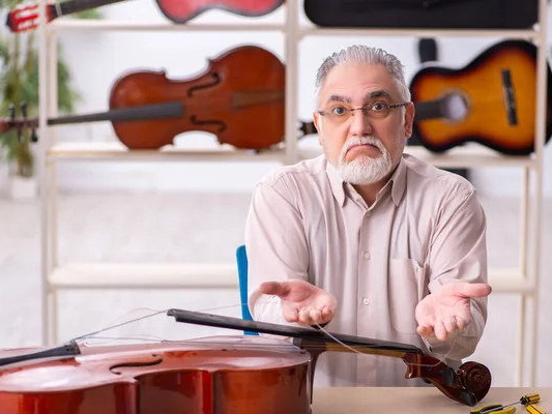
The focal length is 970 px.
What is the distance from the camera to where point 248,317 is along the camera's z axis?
2.05 m

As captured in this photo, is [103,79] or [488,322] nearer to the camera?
[488,322]

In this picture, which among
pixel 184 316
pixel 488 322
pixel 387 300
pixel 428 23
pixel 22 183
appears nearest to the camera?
pixel 184 316

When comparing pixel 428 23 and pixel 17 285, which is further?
pixel 17 285

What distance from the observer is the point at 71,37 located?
25.0 feet

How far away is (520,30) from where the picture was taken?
301 centimetres

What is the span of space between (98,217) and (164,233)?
2.38 ft

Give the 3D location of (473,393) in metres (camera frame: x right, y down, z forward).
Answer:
(0.30, 0.28, 1.46)

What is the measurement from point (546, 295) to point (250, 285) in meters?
3.20

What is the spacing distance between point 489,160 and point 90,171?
5.28 metres

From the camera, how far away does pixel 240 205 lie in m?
7.33

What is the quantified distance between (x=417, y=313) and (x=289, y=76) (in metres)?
1.54

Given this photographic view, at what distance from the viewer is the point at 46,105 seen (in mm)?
3005

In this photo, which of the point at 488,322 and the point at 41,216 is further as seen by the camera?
the point at 488,322

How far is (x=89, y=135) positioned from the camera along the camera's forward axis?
7.71 metres

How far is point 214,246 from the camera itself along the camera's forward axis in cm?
577

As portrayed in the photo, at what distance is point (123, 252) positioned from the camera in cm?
567

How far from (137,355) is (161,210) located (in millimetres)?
5659

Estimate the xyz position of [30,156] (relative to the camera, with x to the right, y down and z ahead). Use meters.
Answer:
(-1.86, -0.38, 7.34)

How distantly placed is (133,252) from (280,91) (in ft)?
9.21

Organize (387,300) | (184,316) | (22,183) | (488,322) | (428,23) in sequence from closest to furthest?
(184,316), (387,300), (428,23), (488,322), (22,183)

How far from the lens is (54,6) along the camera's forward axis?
2988 mm

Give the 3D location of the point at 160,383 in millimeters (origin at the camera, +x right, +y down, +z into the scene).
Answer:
(-158, 241, 1323)
